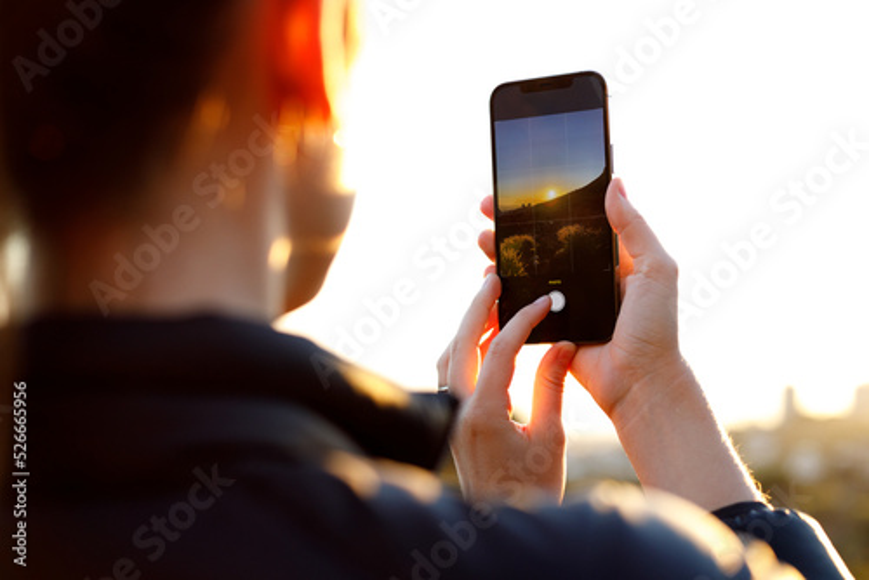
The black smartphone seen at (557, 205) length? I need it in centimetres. 14
